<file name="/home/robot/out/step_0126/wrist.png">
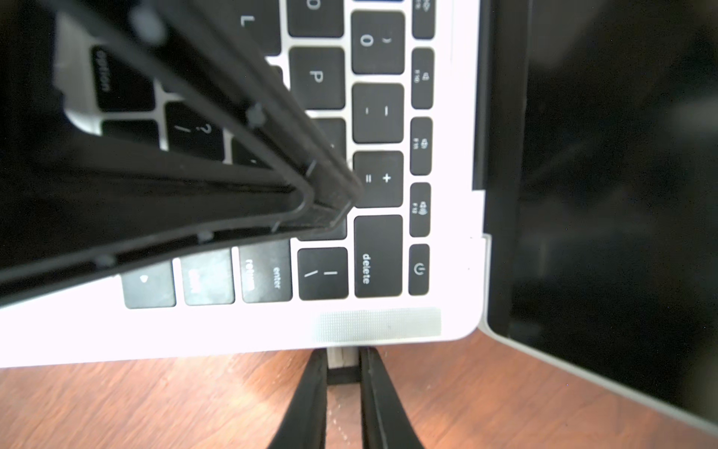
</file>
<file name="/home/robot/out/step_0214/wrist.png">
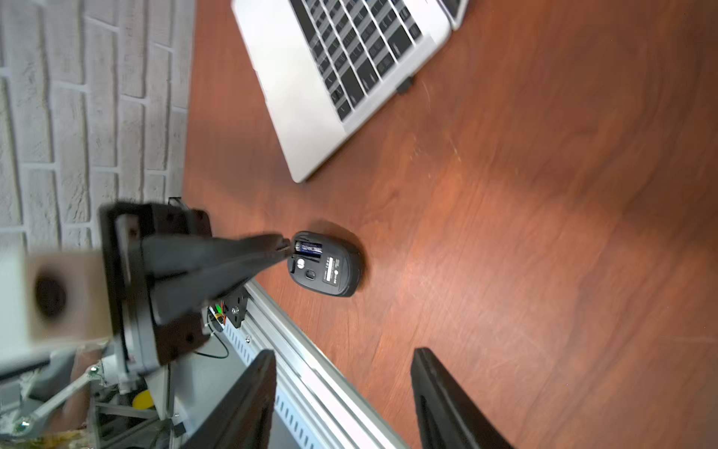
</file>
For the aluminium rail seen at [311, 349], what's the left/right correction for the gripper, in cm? 6 left
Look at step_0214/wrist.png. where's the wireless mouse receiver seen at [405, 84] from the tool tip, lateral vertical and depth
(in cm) 5 right, 9 up, 19 forward
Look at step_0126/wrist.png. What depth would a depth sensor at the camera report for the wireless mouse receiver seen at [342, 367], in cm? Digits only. 9
